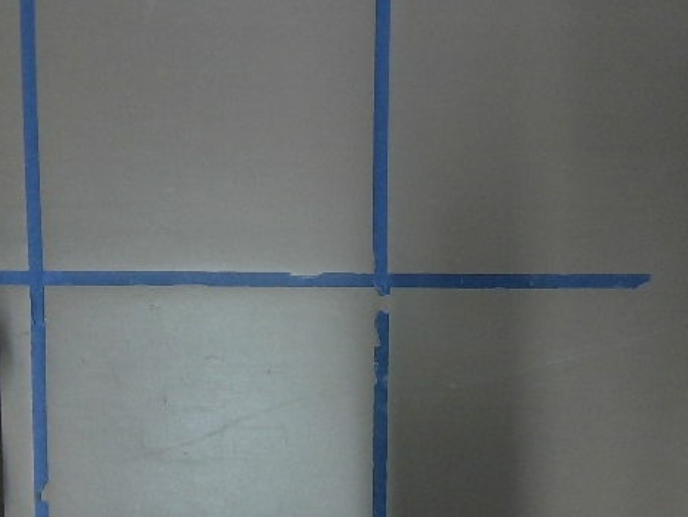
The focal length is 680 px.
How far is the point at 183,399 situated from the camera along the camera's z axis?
1.568ft

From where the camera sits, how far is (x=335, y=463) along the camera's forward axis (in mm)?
477

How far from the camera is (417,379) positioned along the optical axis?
0.47m

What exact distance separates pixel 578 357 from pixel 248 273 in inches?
9.35

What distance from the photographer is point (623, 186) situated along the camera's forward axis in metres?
0.47

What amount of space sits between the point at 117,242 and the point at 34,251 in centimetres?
5.8

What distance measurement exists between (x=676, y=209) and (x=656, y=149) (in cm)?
4.4

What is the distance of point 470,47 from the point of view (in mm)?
470

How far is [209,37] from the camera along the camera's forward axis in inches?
18.62

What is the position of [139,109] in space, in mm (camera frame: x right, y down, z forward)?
(-140, -101, 475)

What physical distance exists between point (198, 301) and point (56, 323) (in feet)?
0.33

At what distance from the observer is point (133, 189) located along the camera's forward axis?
0.48m

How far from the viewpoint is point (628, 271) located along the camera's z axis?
471 millimetres

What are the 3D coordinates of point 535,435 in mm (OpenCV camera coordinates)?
(135, 125, 474)

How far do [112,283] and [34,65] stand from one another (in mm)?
157

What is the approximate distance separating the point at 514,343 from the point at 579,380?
2.07 inches

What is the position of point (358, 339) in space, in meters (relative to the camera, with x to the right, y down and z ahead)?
(0.010, 0.057, 0.475)

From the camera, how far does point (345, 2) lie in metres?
0.47
